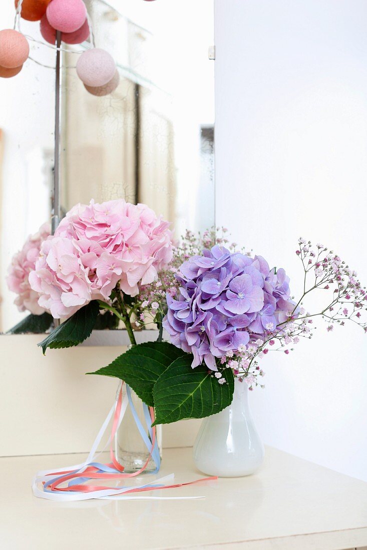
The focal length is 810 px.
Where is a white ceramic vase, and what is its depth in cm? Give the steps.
Position in the image: (230, 440)
Endpoints: (220, 476), (245, 383)
Size in the image = sqrt((245 - 220)^2 + (476 - 383)^2) = 96 px
Physical size: about 13.1 cm
Distance = focal length * physical size / size in the image = 810 * 13.1 / 96 = 110.5 cm
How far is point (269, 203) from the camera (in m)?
1.51
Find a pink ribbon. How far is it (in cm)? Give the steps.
Position in the image: (102, 474)
Endpoints: (34, 489), (215, 476)
Size in the image = sqrt((215 - 34)^2 + (489 - 476)^2) = 181 px
Physical size: about 23.9 cm
Distance = focal length * physical size / size in the image = 810 * 23.9 / 181 = 107.0 cm
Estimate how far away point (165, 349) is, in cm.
108.7
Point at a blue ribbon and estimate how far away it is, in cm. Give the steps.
Position in the image: (110, 468)
Endpoints: (45, 491), (151, 428)
Size in the image = sqrt((151 - 45)^2 + (491 - 428)^2) = 123 px
Physical size: about 16.9 cm
Distance = focal length * physical size / size in the image = 810 * 16.9 / 123 = 111.3 cm
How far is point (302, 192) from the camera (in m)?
1.54
